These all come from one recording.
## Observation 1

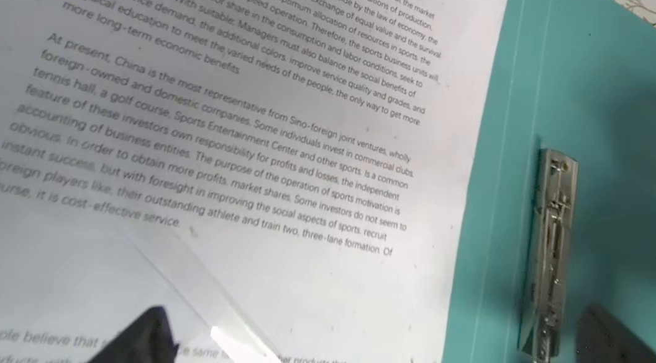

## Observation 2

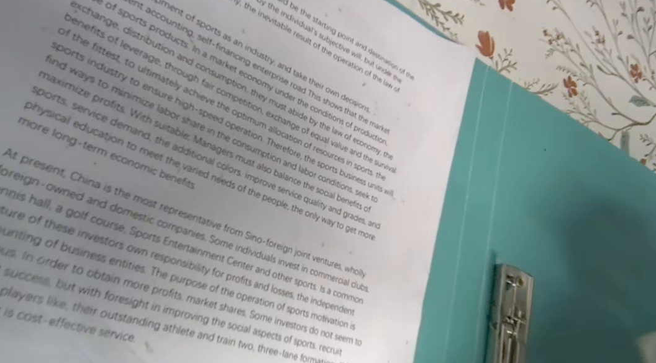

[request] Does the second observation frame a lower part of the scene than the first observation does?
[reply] No
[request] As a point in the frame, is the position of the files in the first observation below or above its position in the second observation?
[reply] Above
